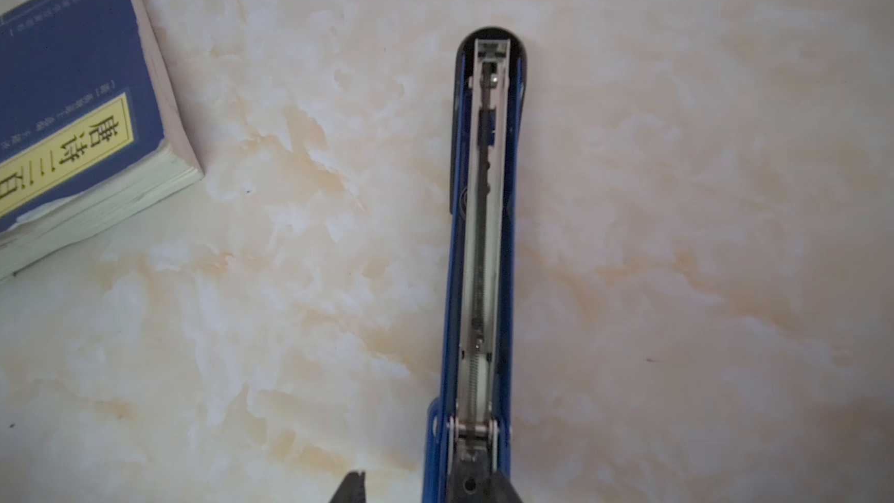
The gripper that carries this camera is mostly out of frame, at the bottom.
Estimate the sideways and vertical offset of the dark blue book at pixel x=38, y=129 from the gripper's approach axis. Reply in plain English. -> In gripper coordinates, pointing the fingers straight at the dark blue book at pixel x=38, y=129 calls for a shift of 0.178 metres left and 0.079 metres up.
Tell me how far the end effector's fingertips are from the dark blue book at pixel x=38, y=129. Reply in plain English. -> About 0.228 metres from the dark blue book at pixel x=38, y=129.
